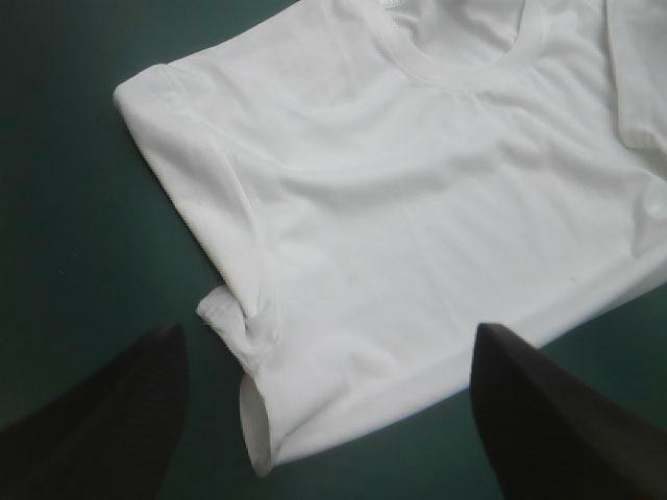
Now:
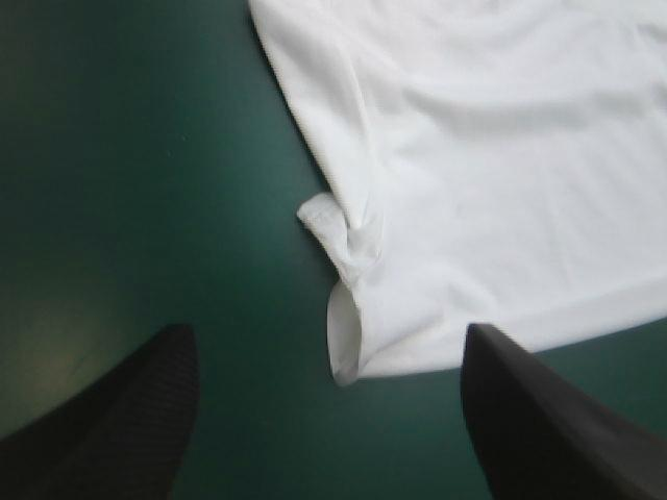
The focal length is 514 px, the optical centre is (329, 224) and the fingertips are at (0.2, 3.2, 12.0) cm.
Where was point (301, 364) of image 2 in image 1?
[219, 462]
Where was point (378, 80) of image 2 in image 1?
[256, 173]
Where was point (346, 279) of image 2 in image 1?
[248, 368]
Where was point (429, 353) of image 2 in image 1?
[341, 425]
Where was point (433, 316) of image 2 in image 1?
[338, 388]
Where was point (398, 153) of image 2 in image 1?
[284, 237]
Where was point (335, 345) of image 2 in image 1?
[250, 436]
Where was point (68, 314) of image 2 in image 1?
out of view
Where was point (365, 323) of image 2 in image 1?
[271, 408]
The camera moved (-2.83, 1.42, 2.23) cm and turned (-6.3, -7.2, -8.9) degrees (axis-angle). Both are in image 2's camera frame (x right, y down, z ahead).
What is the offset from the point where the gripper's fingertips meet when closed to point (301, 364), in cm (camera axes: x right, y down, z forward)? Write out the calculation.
Match in image 1: (219, 462)
Lens distortion: small
Corrected for the turn = (219, 462) rotated by (6.3, 7.2, 8.9) degrees = (259, 379)
Parallax in x = 259 - 301 = -42 px
Pixels from centre = 259 - 329 = -70 px
Depth = (focal length × move right - pixels from centre × move ahead) / parallax = (514 × (-2.83) - (-70) × 2.23) / (-42) = (-1454.62 - (-156.1)) / (-42) = -1298.52 / (-42) = 30.9 cm
Right of the camera = (x - centre x) × depth / focal length = (301 - 329) × 30.9 / 514 = -1.7 cm
Down from the camera = (y - centre y) × depth / focal length = (364 - 224) × 30.9 / 514 = 8.4 cm
Offset = (right, down, depth) - fingertips = (-1.7, 8.4, 30.9) - (0.2, 3.2, 12.0) = (-1.9, 5.2, 18.9) cm
Is that point where the fingertips would close? no
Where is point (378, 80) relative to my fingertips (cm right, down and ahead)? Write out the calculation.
Match in image 1: (256, 173)
Lens distortion: small
Corrected for the turn = (256, 173) rotated by (6.3, 7.2, 8.9) degrees = (333, 110)
Parallax in x = 333 - 378 = -45 px
Pixels from centre = 333 - 329 = 4 px
Depth = (focal length × move right - pixels from centre × move ahead) / parallax = (514 × (-2.83) - 4 × 2.23) / (-45) = (-1454.62 - 8.92) / (-45) = -1463.54 / (-45) = 32.5 cm
Right of the camera = (x - centre x) × depth / focal length = (378 - 329) × 32.5 / 514 = 3.1 cm
Down from the camera = (y - centre y) × depth / focal length = (80 - 224) × 32.5 / 514 = -9.1 cm
Offset = (right, down, depth) - fingertips = (3.1, -9.1, 32.5) - (0.2, 3.2, 12.0) = (2.9, -12.3, 20.5) cm
Is that point where the fingertips would close? no
